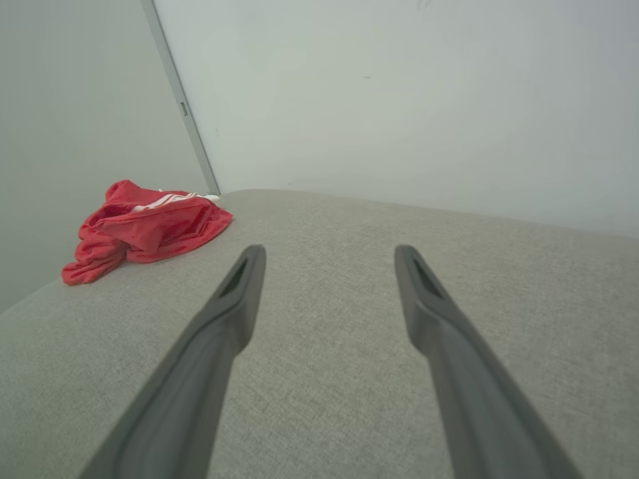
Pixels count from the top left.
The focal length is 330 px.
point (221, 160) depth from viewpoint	98.5 cm.
